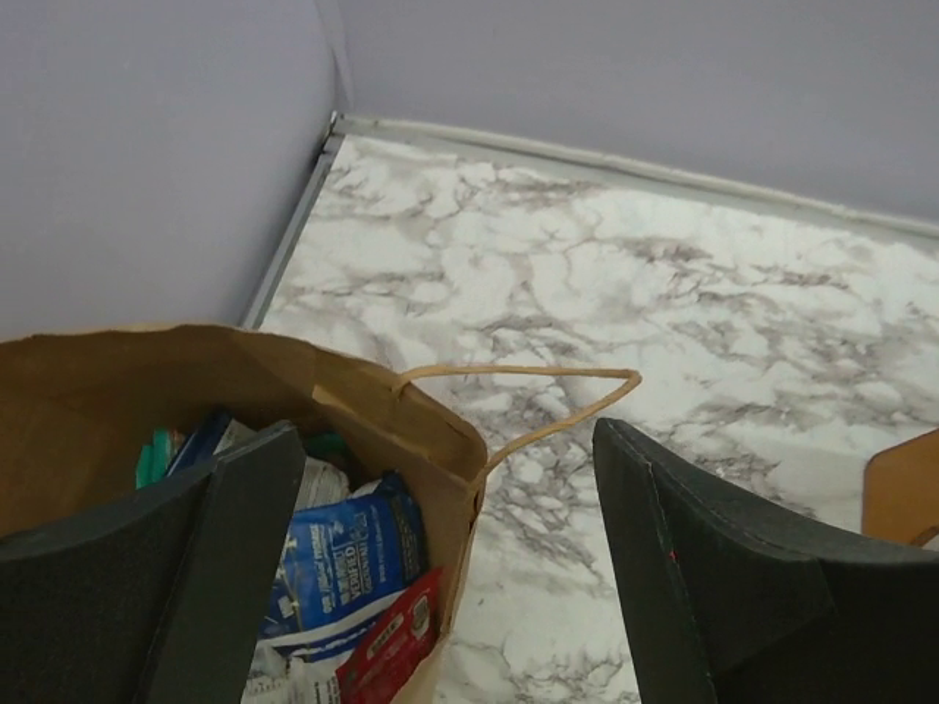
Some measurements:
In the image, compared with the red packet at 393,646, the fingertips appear higher.
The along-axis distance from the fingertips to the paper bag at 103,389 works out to 0.114 meters.
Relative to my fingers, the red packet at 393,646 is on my left.
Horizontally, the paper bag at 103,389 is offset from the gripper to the left.
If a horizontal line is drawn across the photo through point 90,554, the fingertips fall above it.
